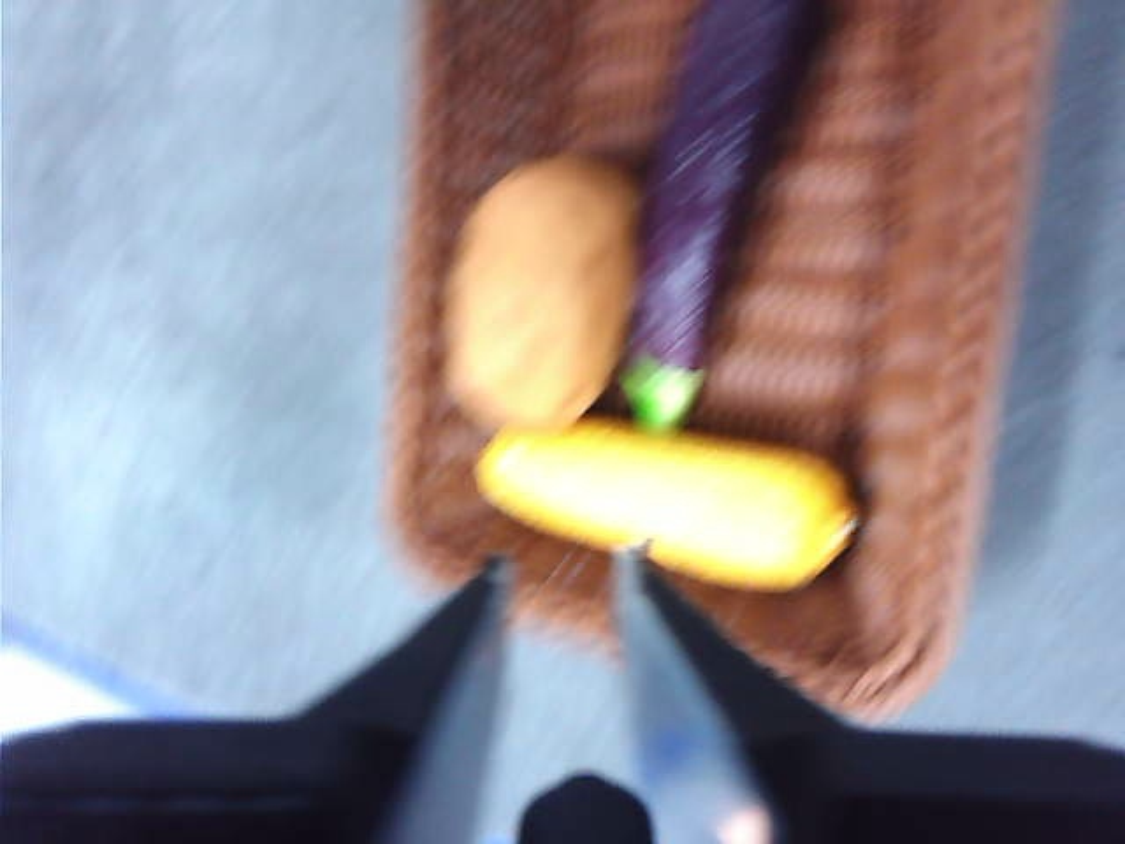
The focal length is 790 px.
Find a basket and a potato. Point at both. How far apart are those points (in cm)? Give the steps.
Basket: at (958, 352), depth ≈ 20.7 cm
Potato: at (537, 292), depth ≈ 25.5 cm
Difference across the image ≈ 11.5 cm
Depth difference = 25.5 − 20.7 = 4.8 cm
Straight-line distance = √(difference across the image² + depth difference²) = √(11.5² + 4.8²) = 12.5 cm
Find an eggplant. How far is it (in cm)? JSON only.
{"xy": [705, 196], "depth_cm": 25.9}
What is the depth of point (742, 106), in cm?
25.0
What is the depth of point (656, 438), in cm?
27.5
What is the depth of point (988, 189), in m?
0.20
